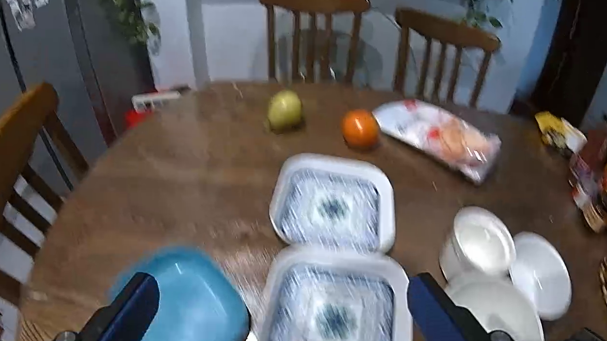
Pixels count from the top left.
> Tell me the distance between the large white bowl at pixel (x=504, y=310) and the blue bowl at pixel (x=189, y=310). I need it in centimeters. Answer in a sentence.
distance from the large white bowl at pixel (x=504, y=310) to the blue bowl at pixel (x=189, y=310) is roughly 33.8 cm
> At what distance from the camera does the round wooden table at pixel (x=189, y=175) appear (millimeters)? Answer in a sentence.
From where the picture was taken, the round wooden table at pixel (x=189, y=175) is about 424 mm away.
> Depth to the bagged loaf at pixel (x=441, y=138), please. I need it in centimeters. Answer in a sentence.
The camera is separated from the bagged loaf at pixel (x=441, y=138) by 43.4 cm.
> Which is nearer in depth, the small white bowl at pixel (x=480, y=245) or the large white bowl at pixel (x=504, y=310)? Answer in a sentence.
Comparing how far the small white bowl at pixel (x=480, y=245) and the large white bowl at pixel (x=504, y=310) are from the camera, the nearer is the large white bowl.
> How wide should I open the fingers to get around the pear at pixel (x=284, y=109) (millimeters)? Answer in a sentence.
The real-world width of the pear at pixel (x=284, y=109) is close to 61 mm.
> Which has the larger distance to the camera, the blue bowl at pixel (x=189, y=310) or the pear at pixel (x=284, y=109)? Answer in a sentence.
Of the pair the blue bowl at pixel (x=189, y=310) and the pear at pixel (x=284, y=109), the one farther out is the pear.
